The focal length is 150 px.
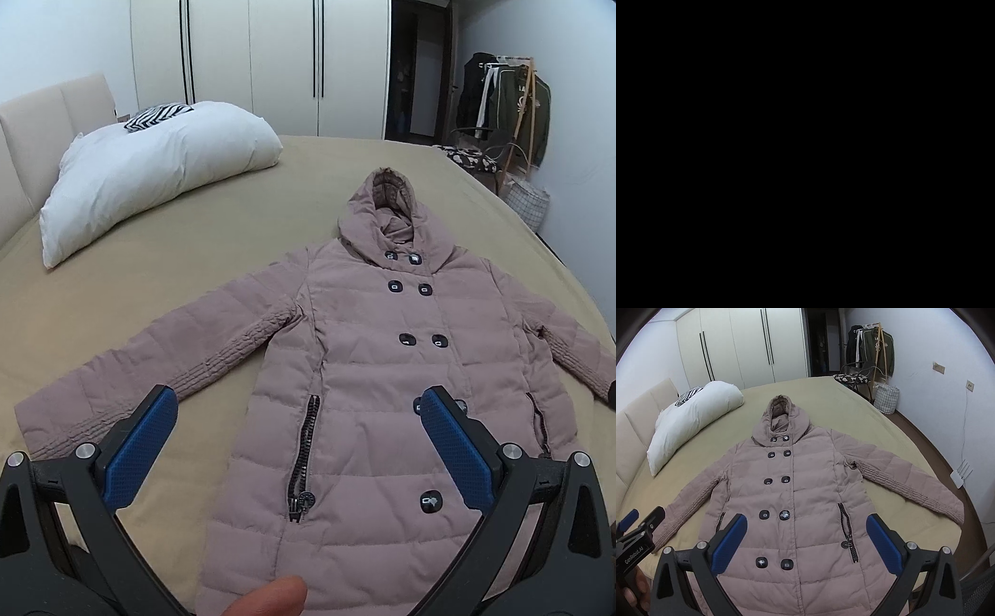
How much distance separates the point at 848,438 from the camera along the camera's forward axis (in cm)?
52.7

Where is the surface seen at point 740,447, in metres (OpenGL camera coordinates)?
(-0.267, 0.101, -0.555)

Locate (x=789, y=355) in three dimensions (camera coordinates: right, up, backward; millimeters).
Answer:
(-225, 1686, -1617)

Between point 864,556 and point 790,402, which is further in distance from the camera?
point 790,402

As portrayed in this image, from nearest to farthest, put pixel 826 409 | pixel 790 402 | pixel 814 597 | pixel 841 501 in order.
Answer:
1. pixel 814 597
2. pixel 841 501
3. pixel 790 402
4. pixel 826 409

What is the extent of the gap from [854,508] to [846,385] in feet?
6.190

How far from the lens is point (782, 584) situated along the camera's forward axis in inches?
8.22

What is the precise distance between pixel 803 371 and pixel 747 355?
0.903m

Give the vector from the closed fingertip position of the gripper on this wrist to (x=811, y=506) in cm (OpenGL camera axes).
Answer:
(1.3, -4.6, -21.4)

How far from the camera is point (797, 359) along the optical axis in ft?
5.517

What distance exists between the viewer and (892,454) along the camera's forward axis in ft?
1.455

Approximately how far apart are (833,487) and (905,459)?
1.045ft

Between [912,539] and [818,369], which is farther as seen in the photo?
[818,369]

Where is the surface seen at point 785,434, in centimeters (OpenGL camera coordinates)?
(-7.9, 15.1, -57.2)

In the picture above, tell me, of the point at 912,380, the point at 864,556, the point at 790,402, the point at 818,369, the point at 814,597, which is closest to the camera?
the point at 814,597

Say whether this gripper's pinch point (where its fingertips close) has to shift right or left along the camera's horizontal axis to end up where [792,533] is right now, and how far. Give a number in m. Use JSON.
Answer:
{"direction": "left", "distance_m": 0.030}

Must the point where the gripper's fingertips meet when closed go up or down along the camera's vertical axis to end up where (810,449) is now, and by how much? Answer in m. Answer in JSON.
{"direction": "up", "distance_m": 0.112}

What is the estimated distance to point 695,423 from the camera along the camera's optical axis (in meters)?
0.719

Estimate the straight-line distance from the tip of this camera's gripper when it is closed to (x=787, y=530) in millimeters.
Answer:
199

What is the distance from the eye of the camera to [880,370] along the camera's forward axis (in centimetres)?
158.1

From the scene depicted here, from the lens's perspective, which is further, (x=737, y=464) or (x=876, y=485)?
(x=737, y=464)

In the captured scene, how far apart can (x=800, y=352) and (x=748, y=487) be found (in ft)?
7.052

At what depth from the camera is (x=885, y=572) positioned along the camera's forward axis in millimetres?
213

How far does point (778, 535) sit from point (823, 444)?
1.119 ft

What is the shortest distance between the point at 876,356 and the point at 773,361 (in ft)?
5.006

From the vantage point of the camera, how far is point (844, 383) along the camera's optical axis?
1.613m

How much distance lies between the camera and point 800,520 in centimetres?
31.9
